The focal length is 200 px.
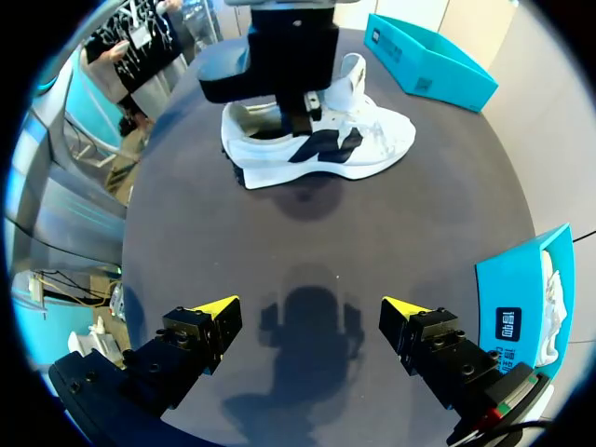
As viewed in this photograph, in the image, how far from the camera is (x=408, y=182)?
0.282 metres

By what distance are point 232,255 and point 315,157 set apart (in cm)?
17.2

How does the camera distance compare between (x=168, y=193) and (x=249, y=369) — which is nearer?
(x=249, y=369)

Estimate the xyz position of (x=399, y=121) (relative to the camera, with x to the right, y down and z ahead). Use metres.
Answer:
(0.137, -0.168, 0.251)

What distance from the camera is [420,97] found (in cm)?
35.2

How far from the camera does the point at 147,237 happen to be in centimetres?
25.7

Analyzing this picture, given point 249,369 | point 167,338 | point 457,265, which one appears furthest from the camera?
point 457,265

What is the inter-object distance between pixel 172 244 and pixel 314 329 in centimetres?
24.8

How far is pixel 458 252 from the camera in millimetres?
251

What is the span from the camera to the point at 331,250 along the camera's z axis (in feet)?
0.836

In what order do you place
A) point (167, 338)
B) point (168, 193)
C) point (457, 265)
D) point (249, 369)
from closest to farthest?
1. point (167, 338)
2. point (249, 369)
3. point (457, 265)
4. point (168, 193)

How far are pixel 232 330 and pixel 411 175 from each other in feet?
1.050

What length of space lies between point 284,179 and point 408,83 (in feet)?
1.276

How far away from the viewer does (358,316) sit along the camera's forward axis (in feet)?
0.759

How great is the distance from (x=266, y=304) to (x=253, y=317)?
2.5cm

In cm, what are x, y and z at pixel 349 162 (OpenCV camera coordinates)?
(5.2, -9.1, 25.3)

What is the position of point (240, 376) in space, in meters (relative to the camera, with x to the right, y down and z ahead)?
(-0.099, 0.208, 0.205)

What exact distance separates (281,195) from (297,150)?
76 millimetres

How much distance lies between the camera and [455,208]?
0.272 meters

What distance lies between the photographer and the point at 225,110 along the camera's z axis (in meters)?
0.176

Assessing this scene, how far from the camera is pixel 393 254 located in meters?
0.252

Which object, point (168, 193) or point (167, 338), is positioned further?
point (168, 193)

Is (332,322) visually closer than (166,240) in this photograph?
Yes
